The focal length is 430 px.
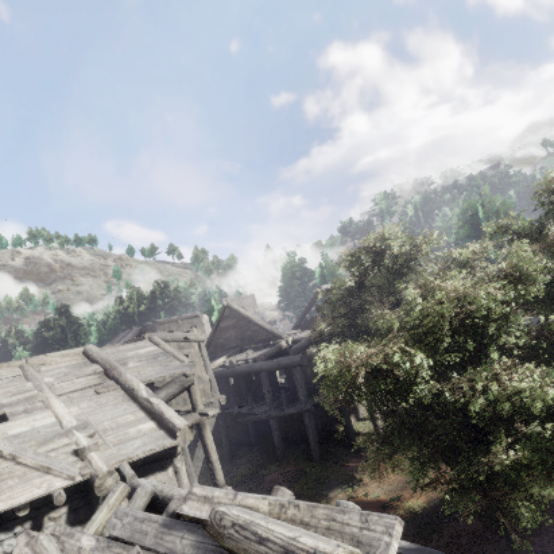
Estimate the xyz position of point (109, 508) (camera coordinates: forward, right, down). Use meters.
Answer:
(5.55, -2.37, 3.30)

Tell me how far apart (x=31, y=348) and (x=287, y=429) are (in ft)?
204

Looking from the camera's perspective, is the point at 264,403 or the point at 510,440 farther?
the point at 264,403

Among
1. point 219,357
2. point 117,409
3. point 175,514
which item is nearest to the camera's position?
point 175,514

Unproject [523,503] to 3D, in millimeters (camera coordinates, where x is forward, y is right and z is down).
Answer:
(7311, 4011, 3789)

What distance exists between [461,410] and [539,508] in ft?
6.23

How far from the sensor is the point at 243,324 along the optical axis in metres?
26.5

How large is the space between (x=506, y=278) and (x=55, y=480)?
10264 millimetres

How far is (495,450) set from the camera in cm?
884

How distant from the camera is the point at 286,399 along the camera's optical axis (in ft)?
68.6

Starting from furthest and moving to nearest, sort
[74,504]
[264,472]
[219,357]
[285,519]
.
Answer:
[219,357] → [264,472] → [74,504] → [285,519]

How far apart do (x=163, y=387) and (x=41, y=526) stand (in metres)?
5.70

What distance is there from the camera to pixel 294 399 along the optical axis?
22380 mm

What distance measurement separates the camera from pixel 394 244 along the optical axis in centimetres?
1935

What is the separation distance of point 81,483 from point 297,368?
12908mm

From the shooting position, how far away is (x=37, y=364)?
41.9 ft

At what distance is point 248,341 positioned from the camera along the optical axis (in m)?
26.3

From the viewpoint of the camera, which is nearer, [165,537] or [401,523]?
[401,523]

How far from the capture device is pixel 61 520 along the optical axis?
821cm

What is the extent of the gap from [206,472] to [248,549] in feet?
69.8

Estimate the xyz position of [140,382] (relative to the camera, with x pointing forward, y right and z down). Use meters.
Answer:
(11.99, -4.02, 3.14)

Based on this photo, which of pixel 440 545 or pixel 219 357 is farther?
pixel 219 357

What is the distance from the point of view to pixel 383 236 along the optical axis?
19.4 meters
